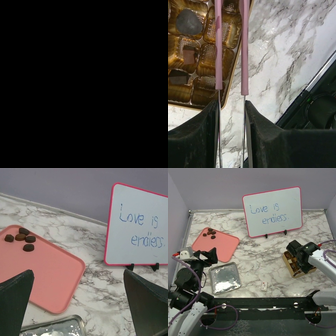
range offset the spot at pixel (300, 111) behind the spot at pixel (324, 127) (centimetres)	5.2
the gold box located at (204, 99) camera distance (centimetres)	22.2
depth reading for the spot at pixel (289, 79) (centimetres)	27.7
the spot at pixel (230, 92) depth estimate (centimetres)	26.3
closer: the spot at pixel (211, 135) or the spot at pixel (327, 47)	spot at pixel (211, 135)
distance camera to the spot at pixel (333, 34) (centimetres)	26.6
